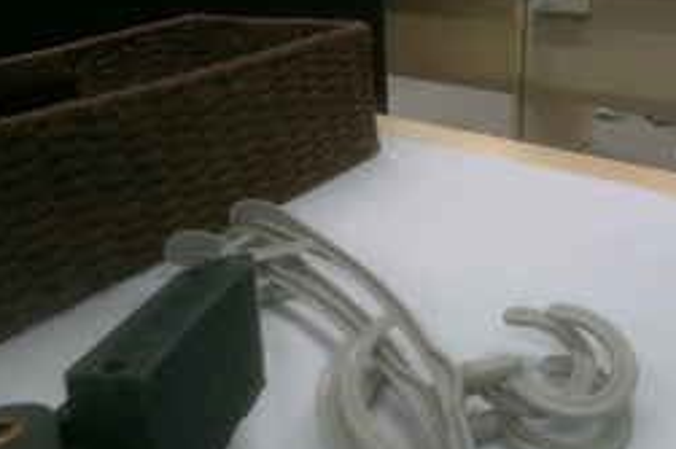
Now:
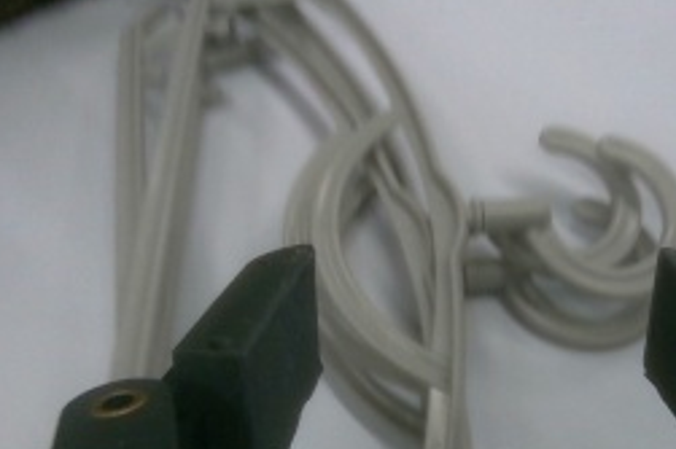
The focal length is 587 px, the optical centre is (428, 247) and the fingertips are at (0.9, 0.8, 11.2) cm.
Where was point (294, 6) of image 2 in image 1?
[300, 261]
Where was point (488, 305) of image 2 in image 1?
out of view
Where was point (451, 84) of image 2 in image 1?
[428, 297]
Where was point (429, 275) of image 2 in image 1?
[441, 428]
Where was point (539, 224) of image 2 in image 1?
[517, 372]
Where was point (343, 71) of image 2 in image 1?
[345, 300]
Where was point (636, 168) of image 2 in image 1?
[581, 323]
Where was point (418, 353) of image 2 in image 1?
out of view
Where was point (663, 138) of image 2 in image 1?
[599, 306]
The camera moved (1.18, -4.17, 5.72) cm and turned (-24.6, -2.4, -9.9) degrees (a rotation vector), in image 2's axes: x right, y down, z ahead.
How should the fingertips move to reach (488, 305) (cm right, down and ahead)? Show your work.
In image 1: out of view, so can't triangulate
Depth ~ 21.5 cm
Right of the camera = (x - centre x) * depth / focal length = (488 - 428) * 21.5 / 587 = 2.2 cm
Down from the camera = (y - centre y) * depth / focal length = (305 - 247) * 21.5 / 587 = 2.1 cm
From the fingertips = (right, down, depth) - fingertips = (2.2, 2.1, 21.5) - (0.9, 0.8, 11.2) = (1.3, 1.3, 10.3) cm
Is that point where the fingertips would close? no
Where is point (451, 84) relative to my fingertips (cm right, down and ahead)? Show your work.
In image 1: (428, 297)
Lens distortion: small
With the camera's turn undone = (428, 297) rotated by (24.6, 2.4, 9.9) degrees = (467, 39)
Disparity in y = 39 - 84 = -45 px
Pixels from centre = 39 - 247 = -208 px
Depth = (focal length * move down - pixels from centre * move ahead) / disparity = (587 * (-4.17) - (-208) * 5.72) / (-45) = (-2447.79 - (-1189.76)) / (-45) = -1258.03 / (-45) = 28.0 cm
Right of the camera = (x - centre x) * depth / focal length = (451 - 428) * 28.0 / 587 = 1.1 cm
Down from the camera = (y - centre y) * depth / focal length = (84 - 247) * 28.0 / 587 = -7.8 cm
From the fingertips = (right, down, depth) - fingertips = (1.1, -7.8, 28.0) - (0.9, 0.8, 11.2) = (0.2, -8.6, 16.8) cm
Is that point where the fingertips would close? no
